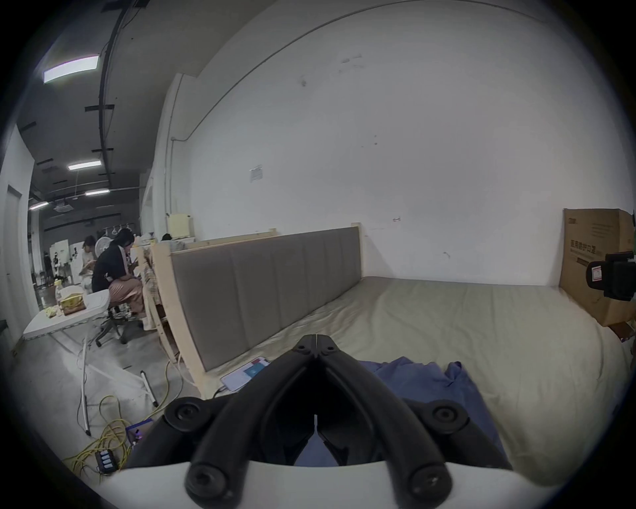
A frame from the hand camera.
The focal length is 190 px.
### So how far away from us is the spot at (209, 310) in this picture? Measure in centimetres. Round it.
45 centimetres

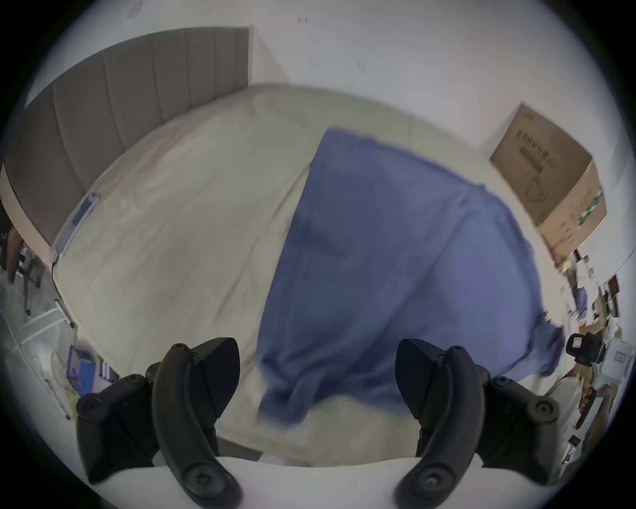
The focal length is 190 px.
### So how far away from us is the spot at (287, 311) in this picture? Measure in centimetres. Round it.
16 centimetres

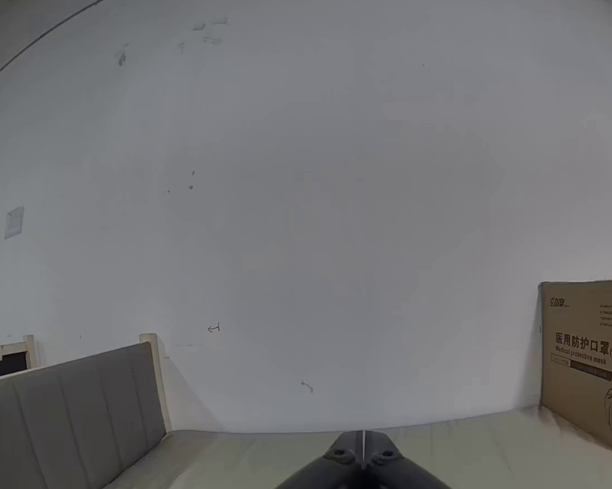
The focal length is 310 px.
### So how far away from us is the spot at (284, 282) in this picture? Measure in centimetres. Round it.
111 centimetres

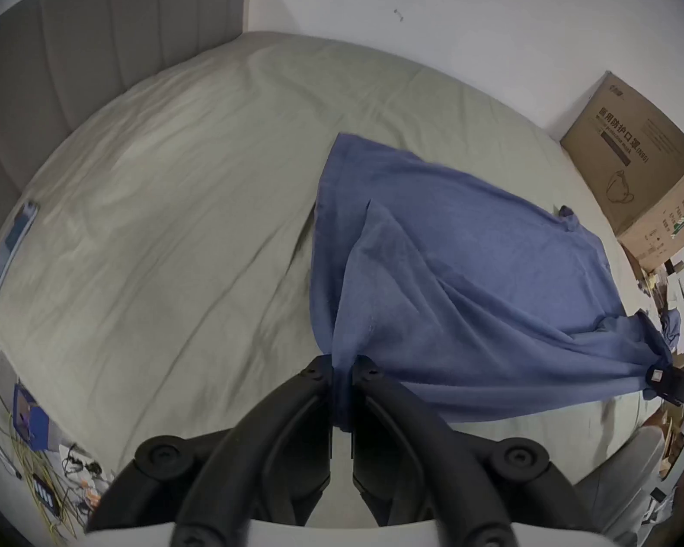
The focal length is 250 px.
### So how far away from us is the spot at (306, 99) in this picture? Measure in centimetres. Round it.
34 centimetres

